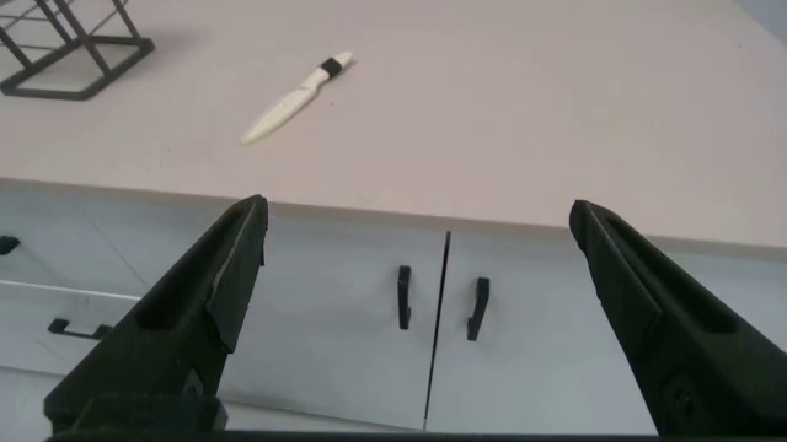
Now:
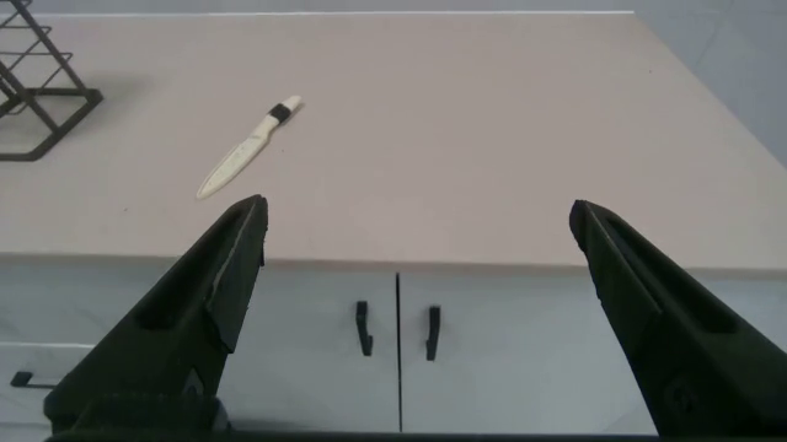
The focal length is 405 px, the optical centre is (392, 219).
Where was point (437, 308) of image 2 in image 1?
[486, 281]
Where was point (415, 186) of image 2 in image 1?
[472, 143]
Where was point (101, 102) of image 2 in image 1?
[153, 51]
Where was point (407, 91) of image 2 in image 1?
[464, 53]
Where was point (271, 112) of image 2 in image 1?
[321, 65]
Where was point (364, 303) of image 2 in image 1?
[407, 269]
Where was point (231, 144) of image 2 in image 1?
[279, 94]
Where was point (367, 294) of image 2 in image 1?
[411, 257]
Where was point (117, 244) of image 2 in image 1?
[159, 182]
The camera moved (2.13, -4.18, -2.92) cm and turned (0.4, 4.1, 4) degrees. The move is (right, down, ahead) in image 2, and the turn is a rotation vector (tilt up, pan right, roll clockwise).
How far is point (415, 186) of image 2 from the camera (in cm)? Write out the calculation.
Same point in image 1: (472, 143)
Lens distortion: small
With the camera's turn undone = (472, 143) rotated by (-0.4, -4.1, -4) degrees = (437, 142)
Disparity in y = 142 - 186 = -44 px
Pixels from centre = 142 - 219 = -77 px
Depth = (focal length * move down - pixels from centre * move ahead) / disparity = (405 * (-4.18) - (-77) * (-2.92)) / (-44) = (-1692.9 - 224.84) / (-44) = -1917.74 / (-44) = 43.6 cm
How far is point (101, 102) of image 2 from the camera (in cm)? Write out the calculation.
Same point in image 1: (153, 51)
Lens distortion: small
With the camera's turn undone = (153, 51) rotated by (-0.4, -4.1, -4) degrees = (101, 65)
Disparity in y = 65 - 102 = -37 px
Pixels from centre = 65 - 219 = -154 px
Depth = (focal length * move down - pixels from centre * move ahead) / disparity = (405 * (-4.18) - (-154) * (-2.92)) / (-37) = (-1692.9 - 449.68) / (-37) = -2142.58 / (-37) = 57.9 cm
